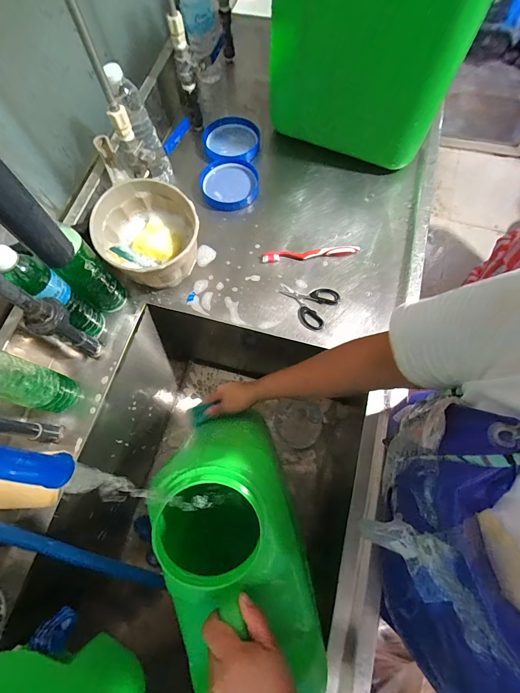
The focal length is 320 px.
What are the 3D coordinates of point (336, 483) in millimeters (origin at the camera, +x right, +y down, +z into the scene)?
(196, 351, 829)

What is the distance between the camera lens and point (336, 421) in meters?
0.857

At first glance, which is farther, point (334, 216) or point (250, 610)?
point (334, 216)

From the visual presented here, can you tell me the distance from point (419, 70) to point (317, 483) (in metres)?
0.918

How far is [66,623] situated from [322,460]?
0.598m

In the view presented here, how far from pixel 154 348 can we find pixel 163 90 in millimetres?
582

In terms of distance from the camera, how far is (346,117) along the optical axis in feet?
2.483

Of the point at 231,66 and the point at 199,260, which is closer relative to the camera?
the point at 199,260

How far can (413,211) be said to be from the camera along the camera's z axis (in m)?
0.652

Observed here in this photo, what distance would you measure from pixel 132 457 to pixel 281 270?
0.512 metres

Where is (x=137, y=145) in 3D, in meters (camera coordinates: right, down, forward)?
(-0.199, -0.325, 0.525)

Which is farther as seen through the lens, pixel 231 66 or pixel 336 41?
pixel 231 66

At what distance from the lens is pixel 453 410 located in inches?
10.38

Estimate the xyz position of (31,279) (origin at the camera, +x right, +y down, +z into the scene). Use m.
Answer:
(-0.307, -0.091, 0.435)

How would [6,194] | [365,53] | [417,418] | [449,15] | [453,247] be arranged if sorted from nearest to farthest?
[6,194]
[417,418]
[449,15]
[365,53]
[453,247]

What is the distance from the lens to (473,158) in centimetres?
183.5

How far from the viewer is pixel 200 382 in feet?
2.945

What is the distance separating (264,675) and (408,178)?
81.3 centimetres

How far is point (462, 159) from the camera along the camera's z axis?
1.823 meters

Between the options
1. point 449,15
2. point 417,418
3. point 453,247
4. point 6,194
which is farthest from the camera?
point 453,247

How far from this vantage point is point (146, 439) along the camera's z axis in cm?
74.2

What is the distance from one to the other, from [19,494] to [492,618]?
561 mm

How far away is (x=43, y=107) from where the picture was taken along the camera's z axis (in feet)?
1.802
